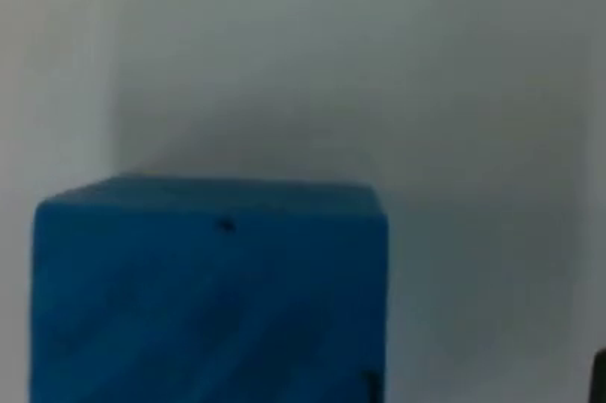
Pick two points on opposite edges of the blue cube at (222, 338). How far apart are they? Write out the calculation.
Actual size ≈ 4.9 cm
Endpoints: (32, 338), (384, 338)
Apparent size = 384 − 32 = 352 px
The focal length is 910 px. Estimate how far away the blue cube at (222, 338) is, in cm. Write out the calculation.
Depth = focal length × actual size ÷ apparent size = 910 × 4.9 ÷ 352 = 12.7 cm
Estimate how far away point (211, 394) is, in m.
0.13
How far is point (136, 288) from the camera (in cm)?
12.8
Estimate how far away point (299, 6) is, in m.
0.18
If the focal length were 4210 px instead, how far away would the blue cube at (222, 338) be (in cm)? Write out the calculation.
Depth = focal length × actual size ÷ apparent size = 4210 × 4.9 ÷ 352 = 58.6 cm
